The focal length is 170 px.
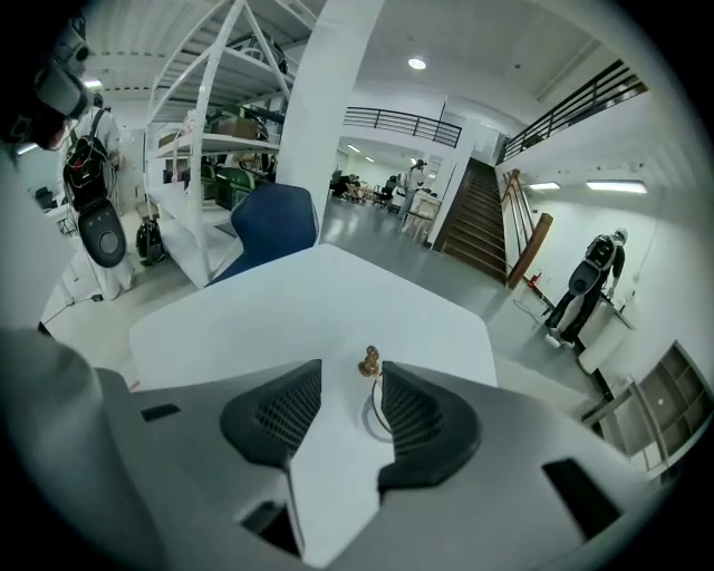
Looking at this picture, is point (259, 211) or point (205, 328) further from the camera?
point (259, 211)

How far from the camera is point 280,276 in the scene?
0.403m

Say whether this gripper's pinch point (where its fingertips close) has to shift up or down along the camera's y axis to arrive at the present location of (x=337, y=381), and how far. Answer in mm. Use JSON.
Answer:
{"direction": "down", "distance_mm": 94}

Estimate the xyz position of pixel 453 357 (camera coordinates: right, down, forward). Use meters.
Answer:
(0.206, 0.159, 0.311)

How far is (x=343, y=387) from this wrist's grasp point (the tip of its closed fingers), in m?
0.152

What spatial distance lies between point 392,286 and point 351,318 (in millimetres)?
195

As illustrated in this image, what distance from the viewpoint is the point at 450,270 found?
2.020 m

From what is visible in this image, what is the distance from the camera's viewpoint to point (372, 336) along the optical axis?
12.47 inches

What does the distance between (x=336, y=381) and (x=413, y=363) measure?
146mm

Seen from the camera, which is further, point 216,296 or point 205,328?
point 216,296

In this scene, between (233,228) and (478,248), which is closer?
(233,228)

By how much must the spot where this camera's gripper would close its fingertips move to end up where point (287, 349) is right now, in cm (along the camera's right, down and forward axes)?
(-10.3, 5.5, 14.3)

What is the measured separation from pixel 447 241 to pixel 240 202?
2.787 metres

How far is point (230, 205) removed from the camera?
32.64 inches

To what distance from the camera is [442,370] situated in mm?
280

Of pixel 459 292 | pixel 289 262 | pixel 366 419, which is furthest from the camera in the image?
pixel 459 292

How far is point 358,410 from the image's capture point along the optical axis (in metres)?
0.197

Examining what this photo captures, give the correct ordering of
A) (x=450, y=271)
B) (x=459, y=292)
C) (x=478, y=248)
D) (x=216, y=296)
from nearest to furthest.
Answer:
1. (x=216, y=296)
2. (x=459, y=292)
3. (x=450, y=271)
4. (x=478, y=248)

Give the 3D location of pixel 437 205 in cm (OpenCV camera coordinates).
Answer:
(133.5, -124.5, 245.6)

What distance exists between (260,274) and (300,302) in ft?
0.462

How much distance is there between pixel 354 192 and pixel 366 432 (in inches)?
199.26

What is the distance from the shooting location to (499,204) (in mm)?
3051

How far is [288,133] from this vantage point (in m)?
0.688

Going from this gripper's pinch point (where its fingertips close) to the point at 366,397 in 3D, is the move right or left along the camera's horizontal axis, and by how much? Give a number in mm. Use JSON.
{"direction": "right", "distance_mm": 22}

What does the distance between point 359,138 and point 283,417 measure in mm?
6470

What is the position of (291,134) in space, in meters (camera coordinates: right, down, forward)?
(-0.338, -0.783, 0.693)

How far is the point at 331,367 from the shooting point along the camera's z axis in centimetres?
24.4
